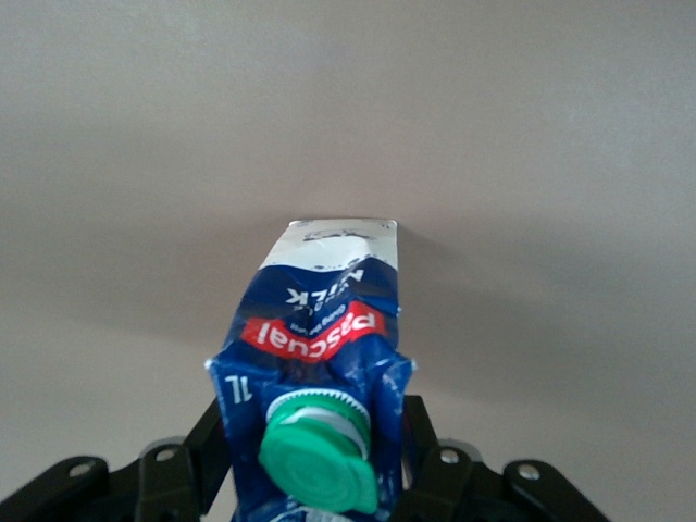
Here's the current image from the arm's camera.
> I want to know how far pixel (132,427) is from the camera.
36.2 centimetres
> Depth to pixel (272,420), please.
12.0 centimetres
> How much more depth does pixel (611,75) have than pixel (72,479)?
15.9 centimetres
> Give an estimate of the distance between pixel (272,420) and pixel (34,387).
34.4 centimetres
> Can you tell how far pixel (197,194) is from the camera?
29.4 centimetres
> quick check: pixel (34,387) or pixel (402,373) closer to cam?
pixel (402,373)
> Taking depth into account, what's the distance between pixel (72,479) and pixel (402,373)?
8.7 centimetres
